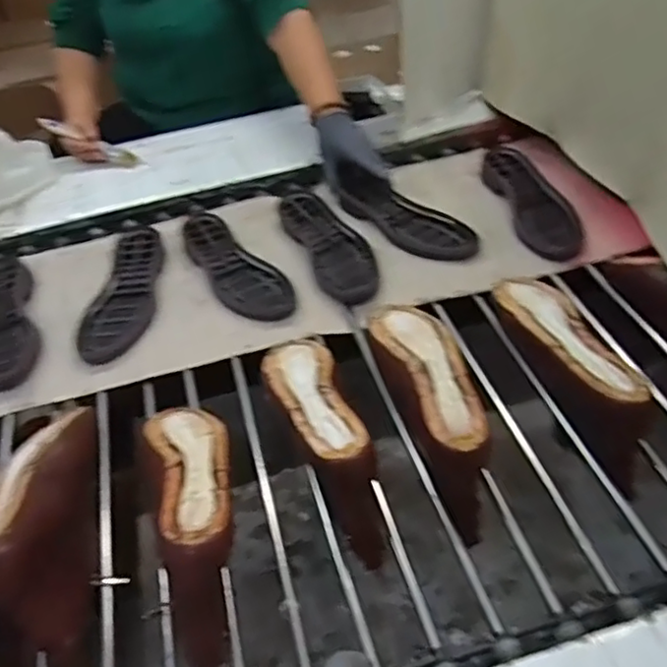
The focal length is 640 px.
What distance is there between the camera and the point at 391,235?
96.6cm

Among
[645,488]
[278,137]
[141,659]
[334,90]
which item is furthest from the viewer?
[278,137]

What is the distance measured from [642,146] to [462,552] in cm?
59.4

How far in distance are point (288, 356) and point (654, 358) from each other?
0.445 m

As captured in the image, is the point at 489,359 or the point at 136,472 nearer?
the point at 136,472

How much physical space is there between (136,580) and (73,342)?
356 millimetres

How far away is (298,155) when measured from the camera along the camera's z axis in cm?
112.4

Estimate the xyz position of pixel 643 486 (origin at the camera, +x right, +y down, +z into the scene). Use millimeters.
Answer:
(372, 182, 783)

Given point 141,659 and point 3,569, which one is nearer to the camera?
point 3,569

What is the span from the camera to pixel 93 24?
127.8 centimetres

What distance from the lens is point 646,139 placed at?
84.6cm

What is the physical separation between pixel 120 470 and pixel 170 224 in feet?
1.435

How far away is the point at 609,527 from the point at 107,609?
1.840 feet

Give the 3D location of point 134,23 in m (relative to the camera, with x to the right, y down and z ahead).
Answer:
(-0.400, -0.624, 1.239)

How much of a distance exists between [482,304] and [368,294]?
0.156m

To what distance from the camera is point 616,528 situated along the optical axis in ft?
2.507

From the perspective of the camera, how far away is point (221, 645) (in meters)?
0.583

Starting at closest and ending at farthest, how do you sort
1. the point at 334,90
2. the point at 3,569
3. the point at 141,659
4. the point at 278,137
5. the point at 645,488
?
the point at 3,569 → the point at 141,659 → the point at 645,488 → the point at 334,90 → the point at 278,137

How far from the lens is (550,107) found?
1.020 m

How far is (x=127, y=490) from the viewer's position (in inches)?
28.39

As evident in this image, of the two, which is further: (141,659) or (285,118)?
(285,118)

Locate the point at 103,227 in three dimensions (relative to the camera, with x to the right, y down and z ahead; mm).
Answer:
(-395, -183, 1082)

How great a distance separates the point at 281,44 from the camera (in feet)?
3.683
